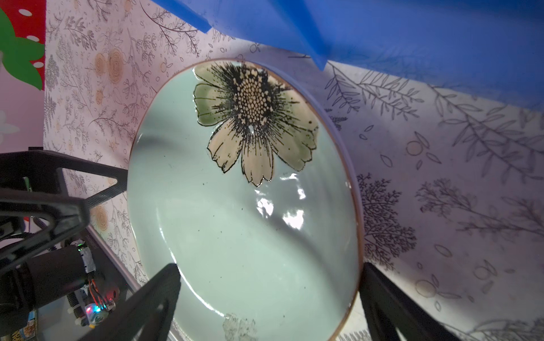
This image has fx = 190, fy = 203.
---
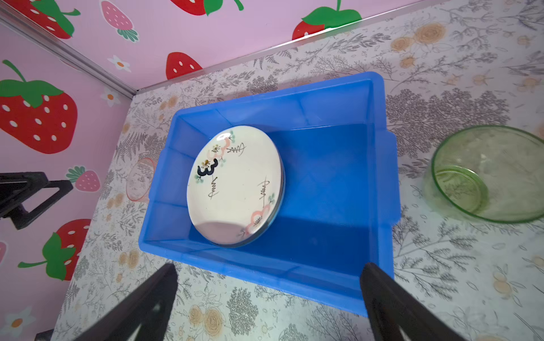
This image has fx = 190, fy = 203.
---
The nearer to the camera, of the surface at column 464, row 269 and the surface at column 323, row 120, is the surface at column 464, row 269.
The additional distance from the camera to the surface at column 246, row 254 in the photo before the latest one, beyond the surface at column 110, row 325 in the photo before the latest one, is 8 cm.
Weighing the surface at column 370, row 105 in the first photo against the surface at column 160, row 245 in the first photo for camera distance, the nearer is the surface at column 370, row 105 in the first photo.
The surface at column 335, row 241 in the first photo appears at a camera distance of 10 cm.
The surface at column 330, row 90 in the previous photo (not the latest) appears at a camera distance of 12 cm.
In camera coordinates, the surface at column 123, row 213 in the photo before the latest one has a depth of 26 cm.
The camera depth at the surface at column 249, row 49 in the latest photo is 50 cm.
